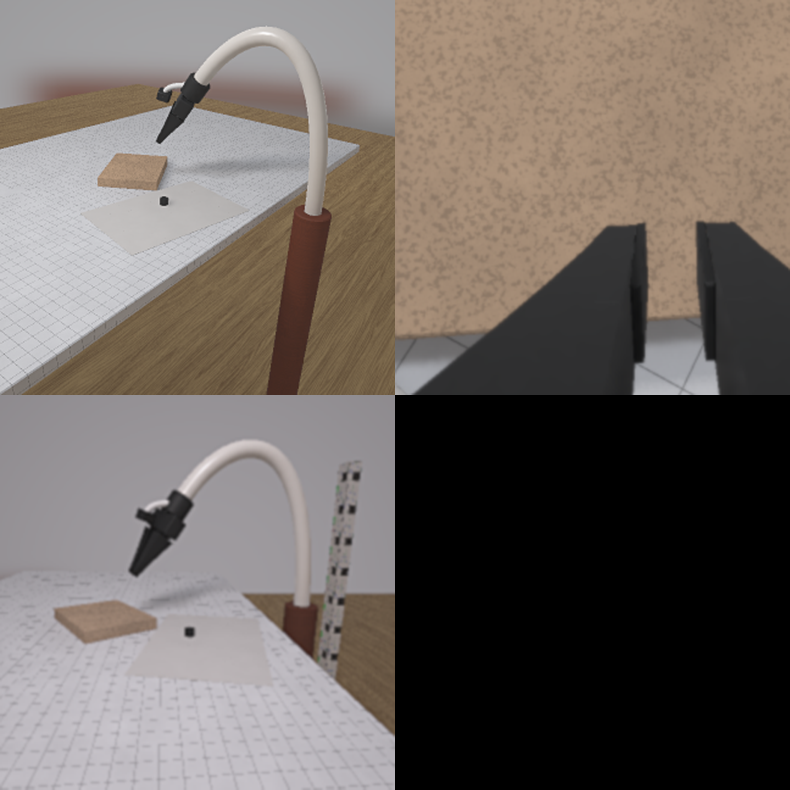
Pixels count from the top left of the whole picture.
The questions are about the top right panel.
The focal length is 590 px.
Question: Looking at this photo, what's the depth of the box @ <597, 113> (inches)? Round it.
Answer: 9 in

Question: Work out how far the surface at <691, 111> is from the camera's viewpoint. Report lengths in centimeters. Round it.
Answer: 22 cm

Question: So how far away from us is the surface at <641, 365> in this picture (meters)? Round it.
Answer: 0.23 m

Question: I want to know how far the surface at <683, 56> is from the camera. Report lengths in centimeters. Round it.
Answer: 23 cm

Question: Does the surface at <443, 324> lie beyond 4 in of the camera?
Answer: yes

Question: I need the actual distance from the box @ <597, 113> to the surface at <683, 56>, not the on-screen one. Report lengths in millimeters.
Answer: 43 mm

